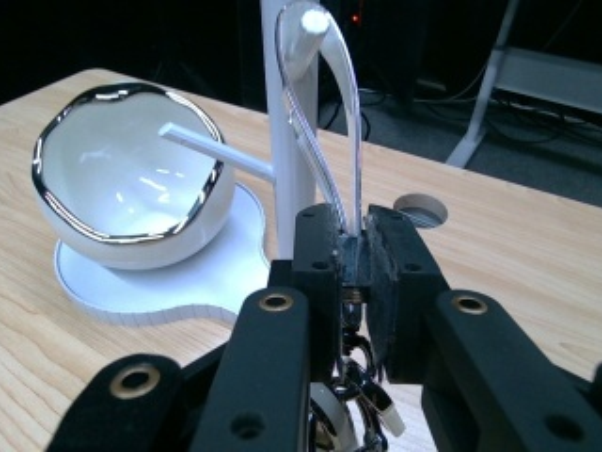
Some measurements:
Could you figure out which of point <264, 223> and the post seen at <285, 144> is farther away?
point <264, 223>

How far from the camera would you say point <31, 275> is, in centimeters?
33.2 cm

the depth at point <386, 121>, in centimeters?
178.7 cm

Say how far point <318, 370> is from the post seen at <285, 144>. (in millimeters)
107 mm

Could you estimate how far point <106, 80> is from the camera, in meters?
0.610 m

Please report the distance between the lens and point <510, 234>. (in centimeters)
35.0 cm

